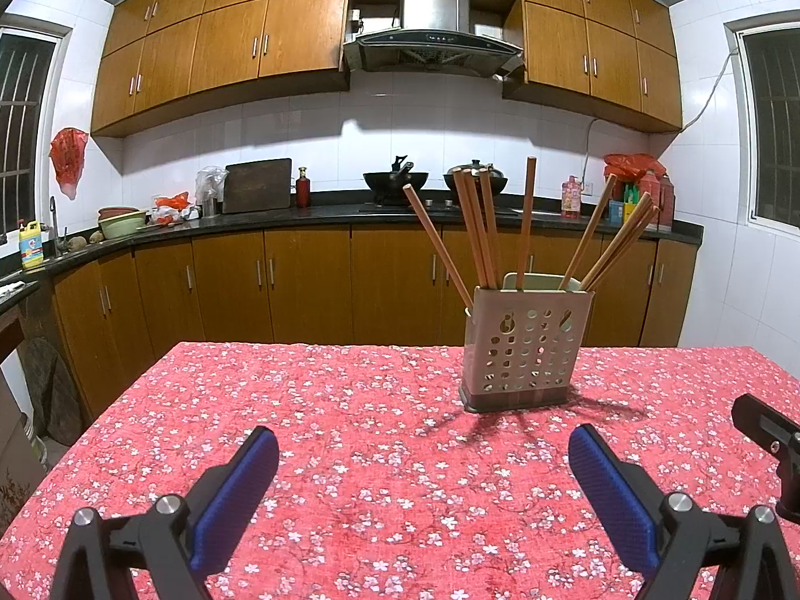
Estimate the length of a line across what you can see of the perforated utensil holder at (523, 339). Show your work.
Physical size ~ 15.6 cm
Edge pixels: (521, 408), (531, 274)
Size in pixels = sqrt((531 - 521)**2 + (408 - 274)**2) = 134 px
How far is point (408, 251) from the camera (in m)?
1.457
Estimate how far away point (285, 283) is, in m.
1.442
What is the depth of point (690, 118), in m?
1.408
